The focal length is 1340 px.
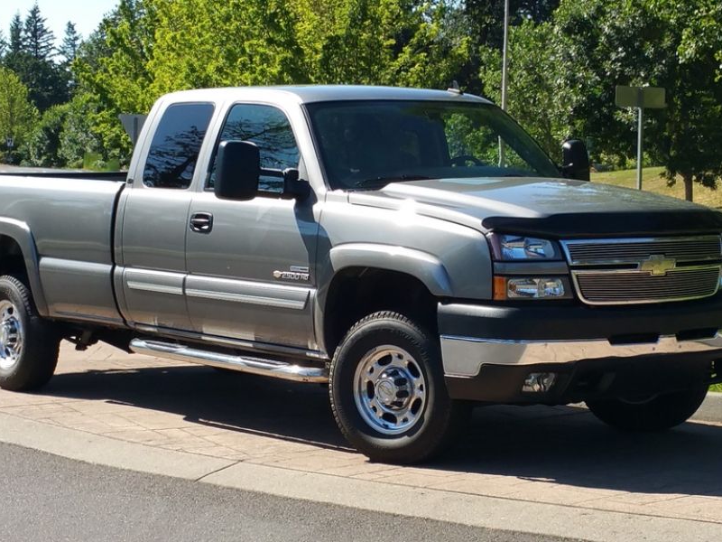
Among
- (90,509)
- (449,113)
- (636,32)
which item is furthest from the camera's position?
(636,32)

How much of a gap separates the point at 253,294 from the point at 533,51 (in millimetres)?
40710

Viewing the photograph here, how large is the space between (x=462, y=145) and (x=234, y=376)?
3.25 meters

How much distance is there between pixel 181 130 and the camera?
8.70 metres

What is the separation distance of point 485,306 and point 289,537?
1594mm

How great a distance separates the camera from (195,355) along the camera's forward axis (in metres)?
8.22

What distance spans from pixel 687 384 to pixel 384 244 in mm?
1744

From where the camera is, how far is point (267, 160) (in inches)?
319

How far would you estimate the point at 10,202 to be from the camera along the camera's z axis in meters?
9.58

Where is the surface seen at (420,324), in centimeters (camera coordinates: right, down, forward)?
(31, 28, 702)

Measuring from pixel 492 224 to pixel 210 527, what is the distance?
79.3 inches

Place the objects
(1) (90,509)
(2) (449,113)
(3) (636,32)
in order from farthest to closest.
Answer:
(3) (636,32) > (2) (449,113) > (1) (90,509)

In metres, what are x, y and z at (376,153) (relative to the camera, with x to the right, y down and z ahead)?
(0.09, -0.69, 7.89)

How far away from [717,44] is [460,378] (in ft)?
61.6

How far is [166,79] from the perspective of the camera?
33994 mm

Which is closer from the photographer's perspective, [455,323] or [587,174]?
[455,323]

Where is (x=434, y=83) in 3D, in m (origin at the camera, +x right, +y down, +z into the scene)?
(1.84, -4.69, 33.55)

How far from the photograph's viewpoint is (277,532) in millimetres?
5857

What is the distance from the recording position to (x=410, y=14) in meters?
33.0

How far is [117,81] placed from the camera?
42.4 m

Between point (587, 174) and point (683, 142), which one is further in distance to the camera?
point (683, 142)

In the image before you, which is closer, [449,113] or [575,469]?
[575,469]

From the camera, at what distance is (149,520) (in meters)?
6.06
